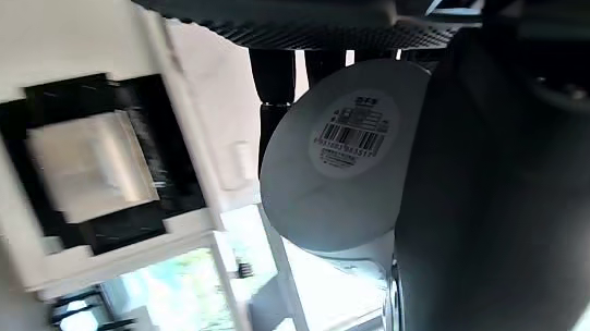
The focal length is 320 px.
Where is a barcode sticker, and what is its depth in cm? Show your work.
Pixel: (352, 133)
Edge pixels: (325, 174), (382, 92)
Size in pixels = sqrt((382 - 325)^2 + (174 - 92)^2) = 100 px
Real size: about 2.8 cm
Depth = focal length * real size / size in pixels = 320 * 2.8 / 100 = 9.0 cm
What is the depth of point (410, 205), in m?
0.061
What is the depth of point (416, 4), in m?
0.053
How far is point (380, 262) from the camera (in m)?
0.080
